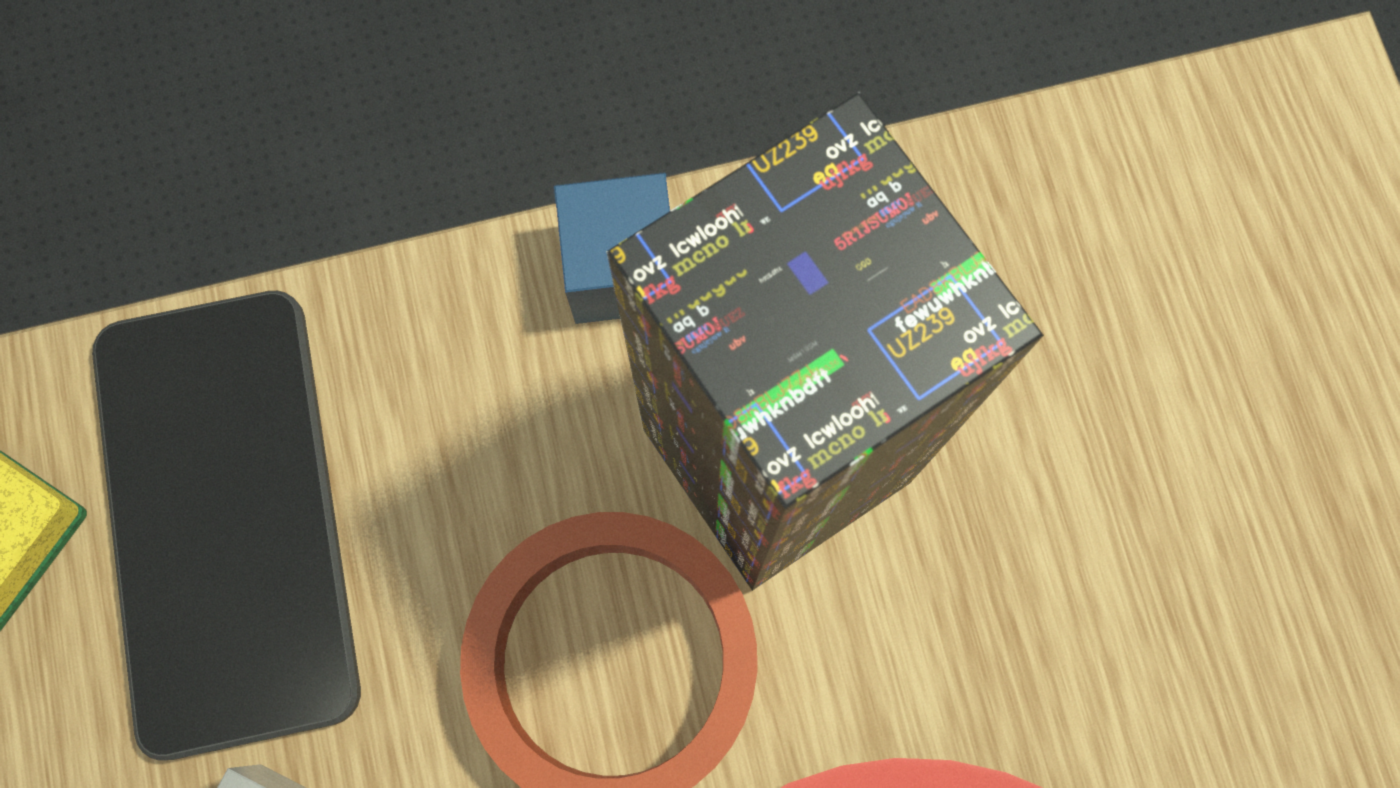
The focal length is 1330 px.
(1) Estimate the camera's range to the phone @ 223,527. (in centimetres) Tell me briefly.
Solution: Its depth is about 46.6 centimetres.
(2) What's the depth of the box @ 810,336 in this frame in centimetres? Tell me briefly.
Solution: About 28.9 centimetres.
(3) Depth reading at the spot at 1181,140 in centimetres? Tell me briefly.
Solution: Roughly 50.8 centimetres from the viewpoint.
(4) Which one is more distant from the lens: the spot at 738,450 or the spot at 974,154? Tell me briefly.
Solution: The spot at 974,154 lies farther out.
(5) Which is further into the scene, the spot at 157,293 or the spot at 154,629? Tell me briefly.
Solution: It would be the spot at 157,293.
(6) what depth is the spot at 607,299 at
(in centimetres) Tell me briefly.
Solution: It's about 46.7 centimetres away.
